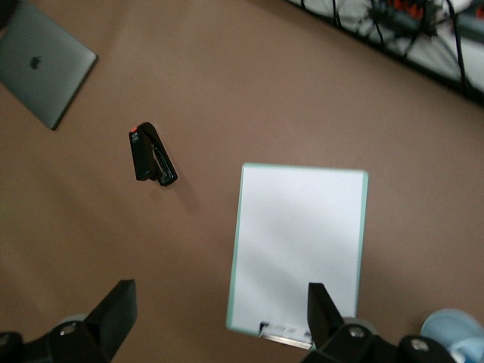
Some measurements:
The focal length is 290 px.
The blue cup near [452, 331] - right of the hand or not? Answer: yes
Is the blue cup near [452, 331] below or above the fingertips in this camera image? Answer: below
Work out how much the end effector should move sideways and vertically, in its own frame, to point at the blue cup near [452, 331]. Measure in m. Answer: right 0.288 metres, down 0.161 metres
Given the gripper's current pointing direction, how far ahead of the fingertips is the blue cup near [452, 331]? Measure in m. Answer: 0.199 metres
